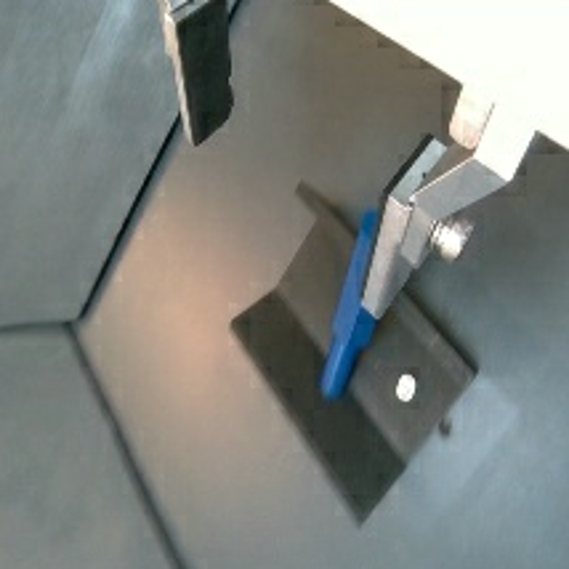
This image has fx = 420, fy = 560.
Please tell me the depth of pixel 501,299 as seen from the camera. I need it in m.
0.236 meters

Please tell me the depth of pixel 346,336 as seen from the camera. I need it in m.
0.217 meters

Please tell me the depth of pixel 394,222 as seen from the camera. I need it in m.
0.105 meters

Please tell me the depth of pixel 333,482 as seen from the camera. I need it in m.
0.234 meters

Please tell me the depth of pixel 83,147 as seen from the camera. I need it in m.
0.342 meters

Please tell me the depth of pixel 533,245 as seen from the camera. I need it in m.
0.231 meters

